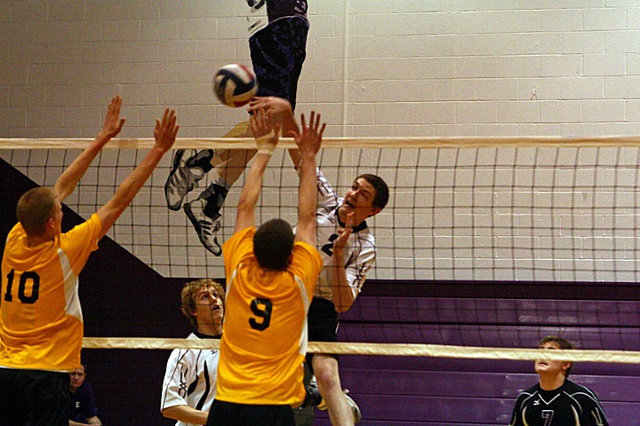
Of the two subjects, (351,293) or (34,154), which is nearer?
(351,293)

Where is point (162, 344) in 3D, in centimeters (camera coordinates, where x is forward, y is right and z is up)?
(1338, -117, -98)

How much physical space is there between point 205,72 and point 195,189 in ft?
4.56

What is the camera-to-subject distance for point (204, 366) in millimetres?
13875

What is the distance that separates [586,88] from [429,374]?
3.54 m

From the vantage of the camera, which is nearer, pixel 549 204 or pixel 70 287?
pixel 70 287

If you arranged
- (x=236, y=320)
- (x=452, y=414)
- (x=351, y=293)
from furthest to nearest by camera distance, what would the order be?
(x=452, y=414) > (x=351, y=293) > (x=236, y=320)

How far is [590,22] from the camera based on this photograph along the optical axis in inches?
770

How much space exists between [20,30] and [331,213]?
852cm

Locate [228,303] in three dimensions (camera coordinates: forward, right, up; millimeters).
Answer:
(10102, -512, -507)

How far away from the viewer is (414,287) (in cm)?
1967

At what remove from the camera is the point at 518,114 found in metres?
19.7

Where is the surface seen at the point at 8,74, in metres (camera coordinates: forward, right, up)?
(21.77, -3.77, 1.67)

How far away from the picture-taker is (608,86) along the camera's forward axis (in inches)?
766

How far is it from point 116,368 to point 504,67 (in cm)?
563

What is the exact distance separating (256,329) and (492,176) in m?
10.2

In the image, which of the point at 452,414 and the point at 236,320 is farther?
the point at 452,414

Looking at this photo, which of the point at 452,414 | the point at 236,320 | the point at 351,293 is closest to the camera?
the point at 236,320

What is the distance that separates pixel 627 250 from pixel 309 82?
4.07 metres

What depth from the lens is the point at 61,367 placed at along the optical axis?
10.8 meters

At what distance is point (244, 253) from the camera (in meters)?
10.2

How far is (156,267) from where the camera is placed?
20844 millimetres

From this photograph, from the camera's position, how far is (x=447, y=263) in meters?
19.7
